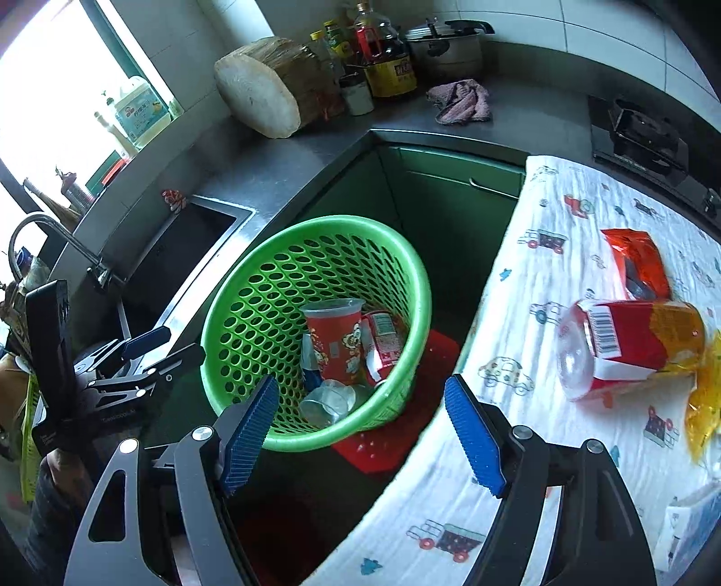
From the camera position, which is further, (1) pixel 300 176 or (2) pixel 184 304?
(1) pixel 300 176

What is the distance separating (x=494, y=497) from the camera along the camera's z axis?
0.150 meters

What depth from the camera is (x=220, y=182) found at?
620 millimetres

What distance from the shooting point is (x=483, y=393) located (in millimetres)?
192

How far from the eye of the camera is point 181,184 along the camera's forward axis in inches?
25.89

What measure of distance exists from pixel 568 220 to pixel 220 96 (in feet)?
3.131

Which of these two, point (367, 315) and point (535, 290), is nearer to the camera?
point (535, 290)

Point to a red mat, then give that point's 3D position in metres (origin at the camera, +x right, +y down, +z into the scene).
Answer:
(396, 432), at (0.058, 0.200, 0.409)

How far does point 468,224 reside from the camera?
57.5 cm

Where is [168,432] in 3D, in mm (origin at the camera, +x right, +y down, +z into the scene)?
(-364, 238, 395)

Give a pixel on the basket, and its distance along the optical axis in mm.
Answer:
(405, 261), 265 mm

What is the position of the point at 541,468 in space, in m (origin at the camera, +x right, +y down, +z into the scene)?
(0.049, 0.043, 0.053)

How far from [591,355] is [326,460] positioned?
965 mm

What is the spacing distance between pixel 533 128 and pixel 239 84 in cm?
68.3

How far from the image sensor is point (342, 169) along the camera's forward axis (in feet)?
1.622

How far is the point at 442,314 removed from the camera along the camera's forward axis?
972 mm

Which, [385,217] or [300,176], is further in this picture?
[385,217]

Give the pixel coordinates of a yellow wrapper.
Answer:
(705, 406)

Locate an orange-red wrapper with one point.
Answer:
(638,261)

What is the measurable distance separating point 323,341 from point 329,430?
0.167m

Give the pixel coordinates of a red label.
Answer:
[631, 349]

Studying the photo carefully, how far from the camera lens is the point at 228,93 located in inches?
22.00
